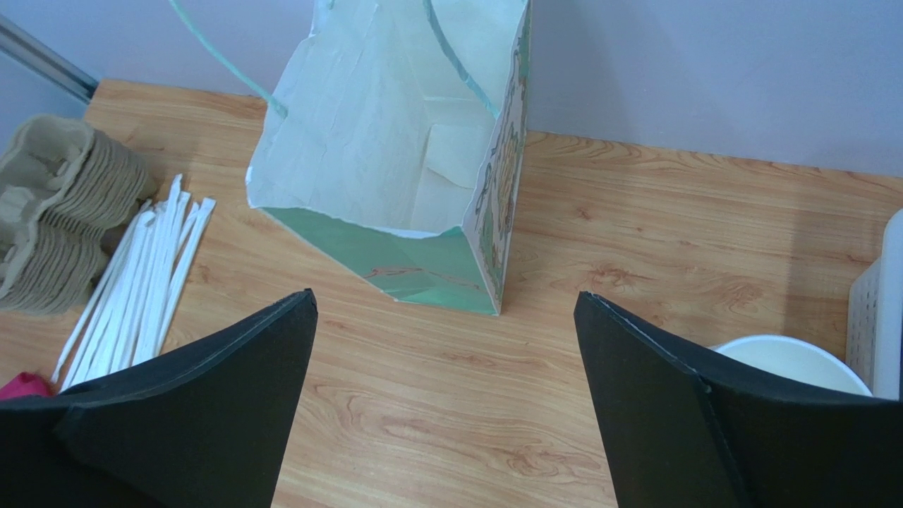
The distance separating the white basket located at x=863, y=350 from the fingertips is fifteen inches.
